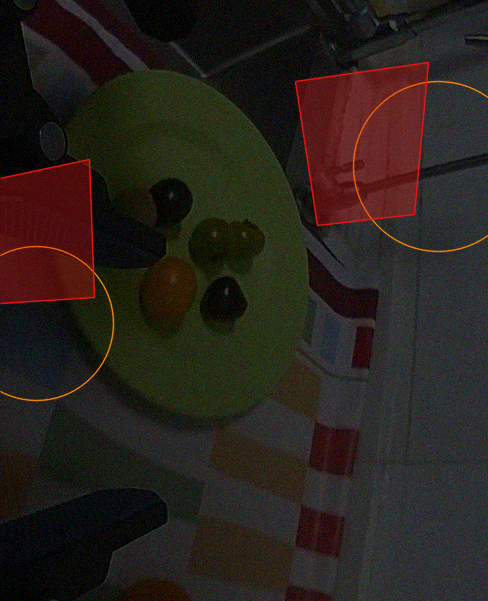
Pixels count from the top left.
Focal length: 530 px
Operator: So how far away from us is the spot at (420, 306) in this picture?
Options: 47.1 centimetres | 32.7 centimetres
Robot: 47.1 centimetres
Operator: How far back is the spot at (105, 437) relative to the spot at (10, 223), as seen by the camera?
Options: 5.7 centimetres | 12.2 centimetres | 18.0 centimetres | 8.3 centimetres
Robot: 18.0 centimetres
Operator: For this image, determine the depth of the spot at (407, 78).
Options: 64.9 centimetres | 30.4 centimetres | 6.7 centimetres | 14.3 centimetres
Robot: 64.9 centimetres
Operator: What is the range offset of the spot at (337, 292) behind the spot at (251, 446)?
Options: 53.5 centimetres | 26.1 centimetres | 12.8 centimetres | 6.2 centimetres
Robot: 12.8 centimetres
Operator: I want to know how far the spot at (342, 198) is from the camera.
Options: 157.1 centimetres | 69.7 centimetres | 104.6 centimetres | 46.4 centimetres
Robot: 46.4 centimetres
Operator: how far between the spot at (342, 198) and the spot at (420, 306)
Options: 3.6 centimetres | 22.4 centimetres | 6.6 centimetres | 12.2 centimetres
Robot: 12.2 centimetres
